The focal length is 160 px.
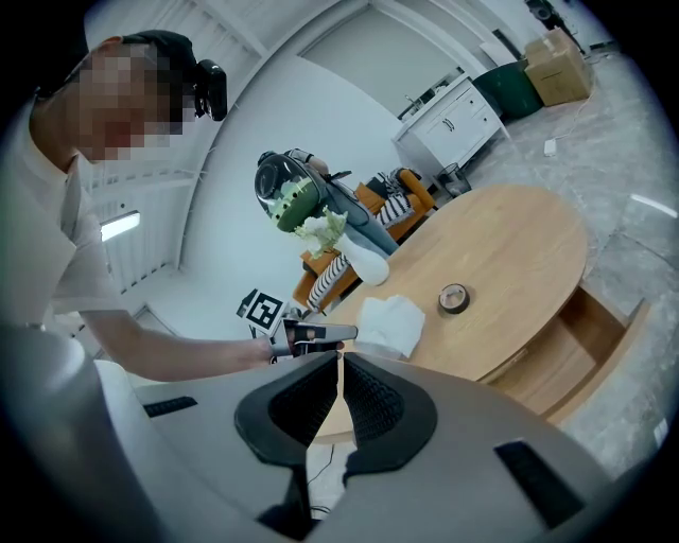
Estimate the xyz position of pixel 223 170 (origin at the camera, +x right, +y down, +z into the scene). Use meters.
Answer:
(-1.562, -1.333, 1.634)

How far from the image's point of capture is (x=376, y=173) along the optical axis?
1.63 m

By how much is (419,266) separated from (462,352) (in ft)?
0.86

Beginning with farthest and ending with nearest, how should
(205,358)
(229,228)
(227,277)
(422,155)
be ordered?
(227,277) → (229,228) → (422,155) → (205,358)

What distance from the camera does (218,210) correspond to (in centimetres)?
187.3

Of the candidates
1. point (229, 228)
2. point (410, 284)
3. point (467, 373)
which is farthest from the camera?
point (229, 228)

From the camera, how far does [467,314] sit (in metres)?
0.23

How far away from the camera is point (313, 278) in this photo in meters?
2.03

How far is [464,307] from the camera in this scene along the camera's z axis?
23.3cm

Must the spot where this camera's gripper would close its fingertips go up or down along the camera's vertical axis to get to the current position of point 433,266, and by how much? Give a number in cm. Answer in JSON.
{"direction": "up", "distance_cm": 6.3}

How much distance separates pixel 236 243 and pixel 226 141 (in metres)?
1.41

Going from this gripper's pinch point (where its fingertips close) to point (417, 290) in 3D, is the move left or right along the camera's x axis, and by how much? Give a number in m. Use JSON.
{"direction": "right", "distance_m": 0.193}

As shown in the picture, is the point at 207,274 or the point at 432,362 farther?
the point at 207,274

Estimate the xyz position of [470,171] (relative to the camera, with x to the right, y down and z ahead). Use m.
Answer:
(1.347, -1.038, 1.241)

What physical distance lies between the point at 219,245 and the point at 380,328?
2.72m

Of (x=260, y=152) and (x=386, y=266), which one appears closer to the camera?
(x=386, y=266)

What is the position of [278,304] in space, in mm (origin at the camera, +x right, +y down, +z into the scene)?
(-102, 56, 248)

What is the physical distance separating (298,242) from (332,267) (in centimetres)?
69.4

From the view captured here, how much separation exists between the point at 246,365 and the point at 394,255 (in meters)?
0.55

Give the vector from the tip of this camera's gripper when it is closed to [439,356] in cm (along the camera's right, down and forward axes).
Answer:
(17.0, 9.0, 11.6)

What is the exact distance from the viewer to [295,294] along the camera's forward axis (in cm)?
168.5

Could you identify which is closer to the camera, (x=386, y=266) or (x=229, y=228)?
(x=386, y=266)

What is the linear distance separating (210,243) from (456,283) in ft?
9.68

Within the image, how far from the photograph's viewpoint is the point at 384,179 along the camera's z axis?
1584 mm

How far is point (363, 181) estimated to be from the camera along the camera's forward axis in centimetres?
168.2

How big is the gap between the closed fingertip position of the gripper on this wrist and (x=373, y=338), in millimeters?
170

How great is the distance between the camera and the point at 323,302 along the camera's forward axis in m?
1.70
